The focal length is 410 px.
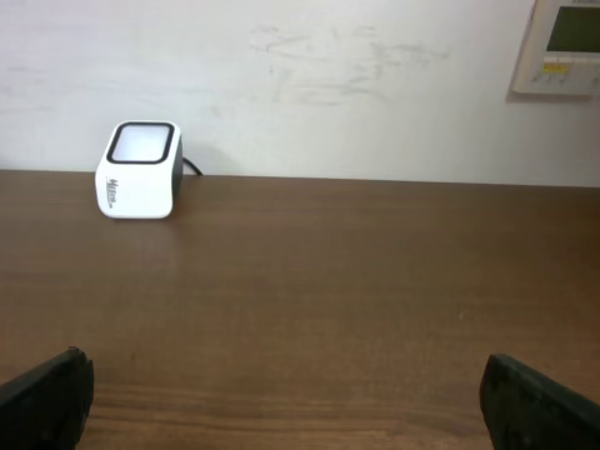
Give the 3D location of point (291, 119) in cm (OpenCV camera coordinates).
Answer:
(-1.2, -15.5, 59.7)

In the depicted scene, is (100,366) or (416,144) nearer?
(100,366)

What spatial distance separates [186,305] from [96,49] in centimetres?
39.2

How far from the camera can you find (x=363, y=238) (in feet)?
1.59

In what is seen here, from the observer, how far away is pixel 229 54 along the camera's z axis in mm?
547

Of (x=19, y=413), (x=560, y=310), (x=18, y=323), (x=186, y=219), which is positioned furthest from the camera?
(x=186, y=219)

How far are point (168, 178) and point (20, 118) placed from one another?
0.934ft

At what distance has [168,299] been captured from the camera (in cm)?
36.8

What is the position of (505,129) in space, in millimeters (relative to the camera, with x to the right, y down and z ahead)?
(312, -145, 624)

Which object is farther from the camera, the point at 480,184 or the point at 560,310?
the point at 480,184

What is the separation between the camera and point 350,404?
0.935 ft

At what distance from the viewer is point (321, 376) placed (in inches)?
11.96

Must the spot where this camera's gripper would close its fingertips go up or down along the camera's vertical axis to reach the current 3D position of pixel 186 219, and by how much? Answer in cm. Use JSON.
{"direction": "up", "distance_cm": 4.2}

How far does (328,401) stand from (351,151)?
420 millimetres

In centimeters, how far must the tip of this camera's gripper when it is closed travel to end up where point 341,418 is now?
20.6

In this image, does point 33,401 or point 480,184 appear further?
point 480,184

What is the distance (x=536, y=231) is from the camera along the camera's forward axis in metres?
0.52

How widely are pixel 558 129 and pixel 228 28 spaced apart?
0.51 metres

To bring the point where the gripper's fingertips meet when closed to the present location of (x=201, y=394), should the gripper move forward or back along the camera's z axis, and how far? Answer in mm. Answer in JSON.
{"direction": "forward", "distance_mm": 188}

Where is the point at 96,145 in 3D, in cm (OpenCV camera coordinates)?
(-30.5, -11.9, 59.6)

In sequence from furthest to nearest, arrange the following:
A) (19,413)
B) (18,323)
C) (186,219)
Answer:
(186,219)
(18,323)
(19,413)

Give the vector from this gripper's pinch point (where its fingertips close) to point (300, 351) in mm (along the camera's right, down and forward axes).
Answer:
(4, 66, 229)

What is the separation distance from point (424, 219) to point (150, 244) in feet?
1.11

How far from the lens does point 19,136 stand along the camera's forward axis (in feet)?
1.91

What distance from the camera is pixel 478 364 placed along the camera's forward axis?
0.32 meters

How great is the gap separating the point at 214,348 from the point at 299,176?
0.37 meters

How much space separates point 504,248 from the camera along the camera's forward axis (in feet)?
1.58
